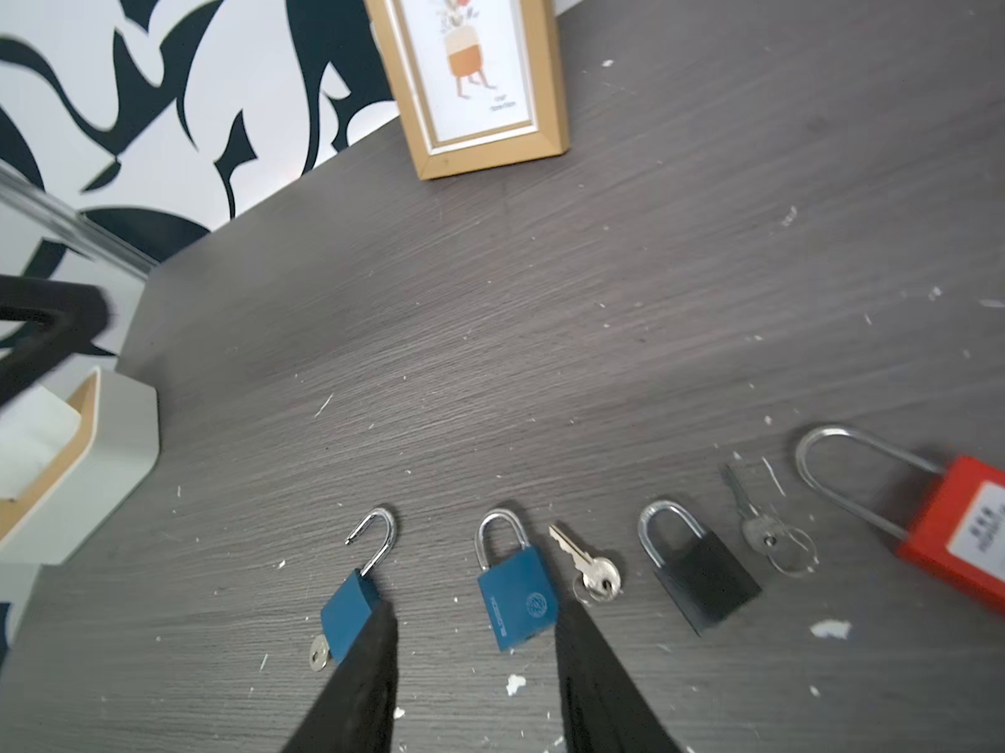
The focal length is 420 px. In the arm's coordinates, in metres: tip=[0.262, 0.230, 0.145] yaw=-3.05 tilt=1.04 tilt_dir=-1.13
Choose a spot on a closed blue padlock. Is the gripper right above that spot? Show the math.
Closed blue padlock: at (516, 606)
Going straight down, the gripper lands at: (621, 615)
Offset right in the image ≈ -0.047 m
Offset up in the image ≈ 0.004 m
Image right, in the arm's axes = (cos(yaw), sin(yaw)) = (cos(-3.05), sin(-3.05)) = (-0.996, -0.091)
Image up, in the arm's axes = (-sin(yaw), cos(yaw)) = (0.091, -0.996)
Move = offset right · image right + offset up · image up = -0.047 · (-0.996, -0.091) + 0.004 · (0.091, -0.996) = (0.047, 0.000) m
Target = tip + move = (0.262, 0.230) + (0.047, 0.000) = (0.309, 0.230) m
Distance to move = √(0.047² + 0.000²) = 0.047 m
Lined up (within 0.02 m)? 0.047 ≥ 0.02, so no
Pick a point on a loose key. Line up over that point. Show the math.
Loose key: at (595, 574)
Going straight down, the gripper lands at: (621, 615)
Offset right in the image ≈ -0.008 m
Offset up in the image ≈ 0.017 m
Image right, in the arm's axes = (cos(yaw), sin(yaw)) = (cos(-3.05), sin(-3.05)) = (-0.996, -0.091)
Image up, in the arm's axes = (-sin(yaw), cos(yaw)) = (0.091, -0.996)
Move = offset right · image right + offset up · image up = -0.008 · (-0.996, -0.091) + 0.017 · (0.091, -0.996) = (0.010, -0.016) m
Target = tip + move = (0.262, 0.230) + (0.010, -0.016) = (0.272, 0.214) m
Distance to move = √(0.010² + (-0.016)²) = 0.019 m
Already lined up (within 0.02 m)? 0.019 < 0.02, so yes
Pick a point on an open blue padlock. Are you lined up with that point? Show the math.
Open blue padlock: at (350, 603)
Going straight down, the gripper lands at: (621, 615)
Offset right in the image ≈ -0.155 m
Offset up in the image ≈ 0.008 m
Image right, in the arm's axes = (cos(yaw), sin(yaw)) = (cos(-3.05), sin(-3.05)) = (-0.996, -0.091)
Image up, in the arm's axes = (-sin(yaw), cos(yaw)) = (0.091, -0.996)
Move = offset right · image right + offset up · image up = -0.155 · (-0.996, -0.091) + 0.008 · (0.091, -0.996) = (0.155, 0.006) m
Target = tip + move = (0.262, 0.230) + (0.155, 0.006) = (0.417, 0.236) m
Distance to move = √(0.155² + 0.006²) = 0.155 m
Lined up (within 0.02 m)? 0.155 ≥ 0.02, so no
